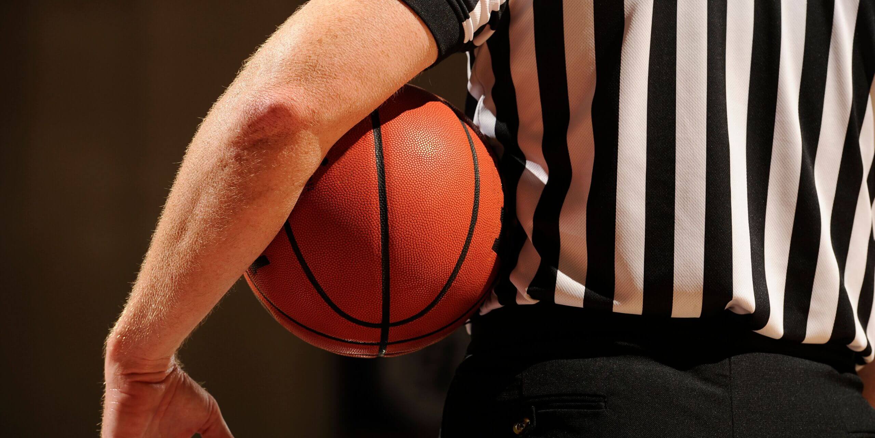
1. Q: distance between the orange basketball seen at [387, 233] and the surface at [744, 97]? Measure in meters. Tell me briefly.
0.327 m
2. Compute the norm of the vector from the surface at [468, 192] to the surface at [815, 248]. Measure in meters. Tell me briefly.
Somewhere around 0.306 m.
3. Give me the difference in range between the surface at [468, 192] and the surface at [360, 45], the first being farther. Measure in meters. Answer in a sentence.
It's 0.104 m farther away.
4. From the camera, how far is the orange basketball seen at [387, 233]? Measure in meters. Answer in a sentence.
The depth is 0.687 m.
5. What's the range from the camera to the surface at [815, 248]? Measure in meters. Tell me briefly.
Roughly 0.689 m from the viewpoint.
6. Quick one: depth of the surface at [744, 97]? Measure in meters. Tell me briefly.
Approximately 0.678 m.
